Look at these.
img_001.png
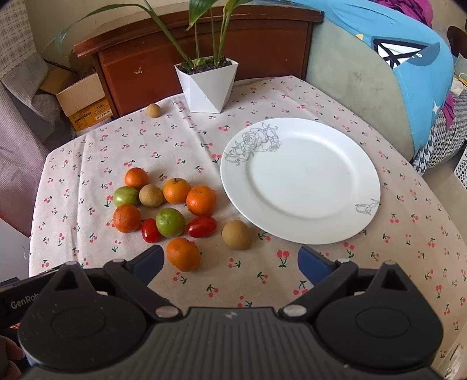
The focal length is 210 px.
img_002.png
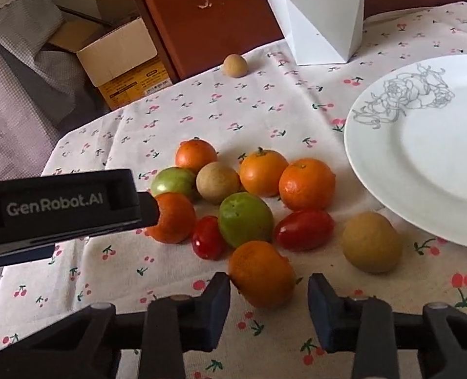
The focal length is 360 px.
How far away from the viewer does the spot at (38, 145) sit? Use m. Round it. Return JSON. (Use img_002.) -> {"estimate_m": 0.50}
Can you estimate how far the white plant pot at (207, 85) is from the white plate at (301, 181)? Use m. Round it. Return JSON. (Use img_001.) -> {"estimate_m": 0.20}
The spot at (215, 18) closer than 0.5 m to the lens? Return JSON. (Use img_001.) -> {"estimate": true}
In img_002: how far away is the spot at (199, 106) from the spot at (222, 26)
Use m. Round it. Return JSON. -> {"estimate_m": 0.11}
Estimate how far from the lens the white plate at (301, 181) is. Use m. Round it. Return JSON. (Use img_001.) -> {"estimate_m": 0.25}
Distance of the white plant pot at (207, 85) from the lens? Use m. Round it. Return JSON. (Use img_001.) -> {"estimate_m": 0.31}
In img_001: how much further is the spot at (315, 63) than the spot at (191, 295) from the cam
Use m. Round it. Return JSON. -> {"estimate_m": 0.24}
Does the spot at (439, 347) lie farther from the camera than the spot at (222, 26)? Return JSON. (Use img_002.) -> {"estimate": false}
